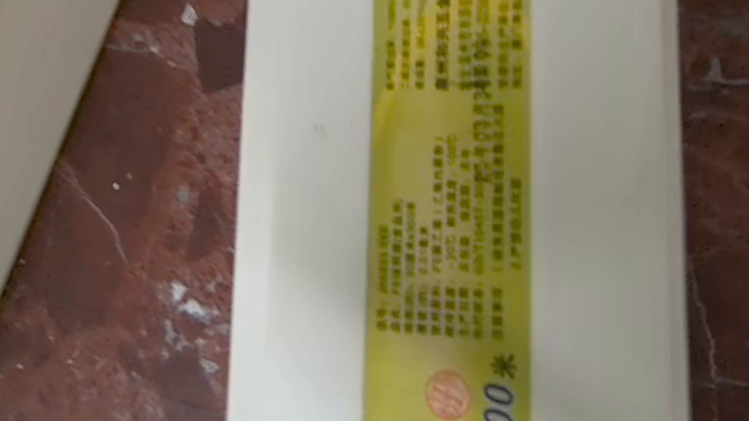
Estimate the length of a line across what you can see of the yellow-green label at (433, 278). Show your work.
Physical size ≈ 2.9 cm
Opposite edges: (368, 278), (527, 278)
Size in pixels = 527 − 368 = 159 px
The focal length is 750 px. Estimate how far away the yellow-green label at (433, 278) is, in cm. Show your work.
Depth = focal length × physical size ÷ size in pixels = 750 × 2.9 ÷ 159 = 13.7 cm
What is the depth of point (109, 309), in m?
0.258
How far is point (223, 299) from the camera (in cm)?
24.5
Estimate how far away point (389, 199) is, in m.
0.140
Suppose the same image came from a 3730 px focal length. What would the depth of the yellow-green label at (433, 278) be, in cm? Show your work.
Depth = focal length × physical size ÷ size in pixels = 3730 × 2.9 ÷ 159 = 68.0 cm
